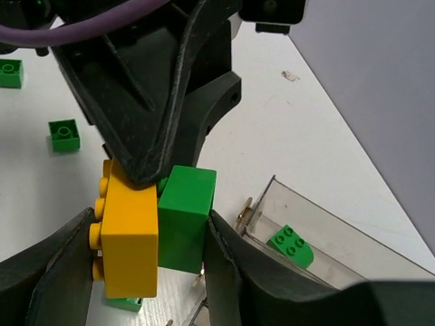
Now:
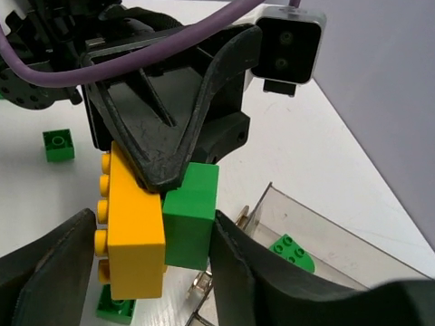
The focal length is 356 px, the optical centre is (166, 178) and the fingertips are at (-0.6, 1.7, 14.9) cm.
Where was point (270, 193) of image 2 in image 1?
[273, 185]
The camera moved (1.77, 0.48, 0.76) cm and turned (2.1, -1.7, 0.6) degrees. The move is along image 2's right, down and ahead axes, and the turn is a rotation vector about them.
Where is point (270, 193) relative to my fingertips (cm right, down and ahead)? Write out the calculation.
Match in image 1: (273, 185)
Lens distortion: small
Without the rotation = (273, 185) rotated by (-2.1, 1.7, -0.6) degrees = (285, 197)
Parallax in x = 285 - 270 = 15 px
Pixels from centre = 285 - 166 = 119 px
Depth = (focal length × move right - pixels from centre × move ahead) / parallax = (356 × 1.77 - 119 × 0.76) / 15 = (630.12 - 90.44) / 15 = 539.68 / 15 = 36.0 cm
Right of the camera = (x - centre x) × depth / focal length = (270 - 166) × 36.0 / 356 = 10.5 cm
Down from the camera = (y - centre y) × depth / focal length = (193 - 178) × 36.0 / 356 = 1.5 cm
Offset = (right, down, depth) - fingertips = (10.5, 1.5, 36.0) - (-0.6, 1.7, 14.9) = (11.1, -0.2, 21.1) cm
Between the fingers? no
